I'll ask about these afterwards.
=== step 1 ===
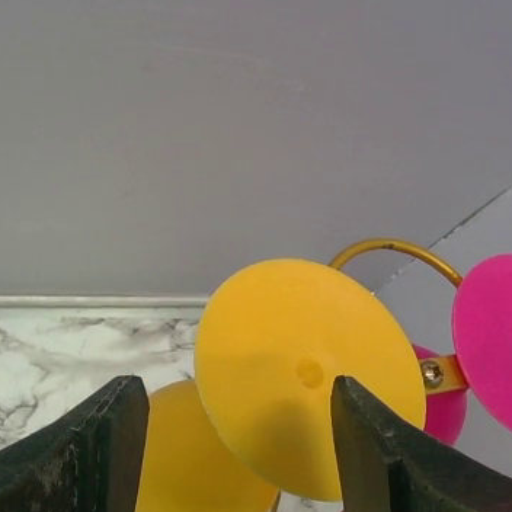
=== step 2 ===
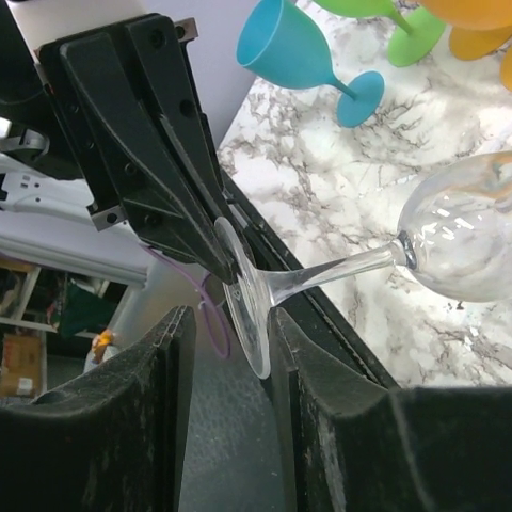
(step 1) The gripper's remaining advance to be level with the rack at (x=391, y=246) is 3.0 inches.
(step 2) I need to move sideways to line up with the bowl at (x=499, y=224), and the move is 4.2 inches right.
